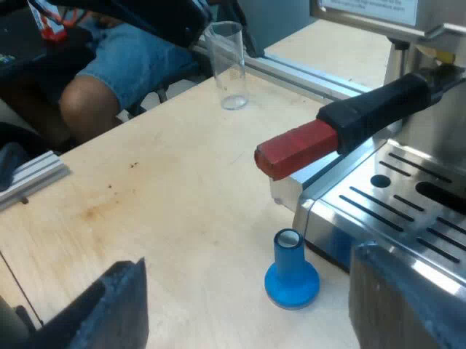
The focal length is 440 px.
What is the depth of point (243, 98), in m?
0.659
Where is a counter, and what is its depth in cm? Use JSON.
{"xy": [167, 196], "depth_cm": 53.5}
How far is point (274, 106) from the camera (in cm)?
65.7
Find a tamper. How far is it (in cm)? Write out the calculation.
Pixel: (290, 281)
Endpoints: (268, 268), (314, 268)
Apparent size = 314 - 268 = 46 px
Real size ≈ 4.3 cm
Depth = focal length * real size / apparent size = 440 * 4.3 / 46 = 41.1 cm
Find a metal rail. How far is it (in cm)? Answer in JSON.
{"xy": [313, 81], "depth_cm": 63.7}
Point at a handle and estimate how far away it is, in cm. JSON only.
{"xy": [379, 105], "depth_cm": 27.6}
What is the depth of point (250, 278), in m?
0.431
